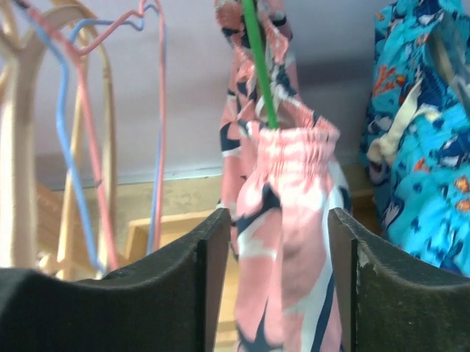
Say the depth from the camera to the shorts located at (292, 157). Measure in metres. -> 0.170 m
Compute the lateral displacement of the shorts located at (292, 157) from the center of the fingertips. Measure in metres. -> 0.007 m to the right
